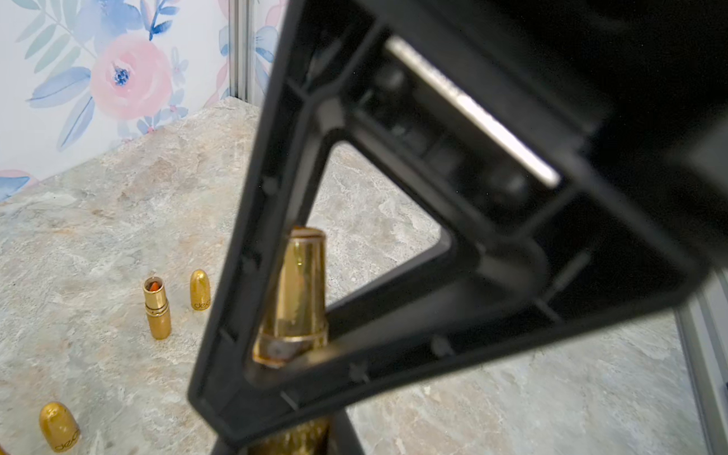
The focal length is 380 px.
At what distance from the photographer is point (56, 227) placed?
369mm

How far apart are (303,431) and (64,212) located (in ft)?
1.519

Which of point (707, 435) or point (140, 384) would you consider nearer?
point (140, 384)

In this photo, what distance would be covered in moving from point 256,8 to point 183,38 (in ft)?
0.498

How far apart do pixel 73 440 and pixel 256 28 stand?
0.643 meters

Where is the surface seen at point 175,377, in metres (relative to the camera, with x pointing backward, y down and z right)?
(-0.296, 0.117, -0.157)

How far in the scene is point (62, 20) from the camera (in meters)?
0.382

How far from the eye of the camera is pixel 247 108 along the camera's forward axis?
661mm

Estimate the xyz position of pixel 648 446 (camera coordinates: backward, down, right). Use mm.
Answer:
(-365, 162, 221)

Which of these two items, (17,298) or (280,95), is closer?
(280,95)

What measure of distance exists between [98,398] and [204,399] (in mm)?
278

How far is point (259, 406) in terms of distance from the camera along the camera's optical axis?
0.234 feet

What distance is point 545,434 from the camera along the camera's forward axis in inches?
13.73

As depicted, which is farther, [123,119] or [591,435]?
[123,119]

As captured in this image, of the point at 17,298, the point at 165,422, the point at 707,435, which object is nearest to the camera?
the point at 165,422

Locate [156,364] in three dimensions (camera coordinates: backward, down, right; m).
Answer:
(-0.298, 0.109, -0.176)

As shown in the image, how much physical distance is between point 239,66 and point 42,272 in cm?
49.8

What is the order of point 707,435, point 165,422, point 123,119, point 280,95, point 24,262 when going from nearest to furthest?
point 280,95 < point 165,422 < point 24,262 < point 707,435 < point 123,119

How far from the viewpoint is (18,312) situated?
0.293 meters

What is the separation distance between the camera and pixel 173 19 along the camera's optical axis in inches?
20.71

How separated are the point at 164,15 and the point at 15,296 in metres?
0.421

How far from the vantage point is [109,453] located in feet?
0.808

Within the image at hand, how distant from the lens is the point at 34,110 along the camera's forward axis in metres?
0.392
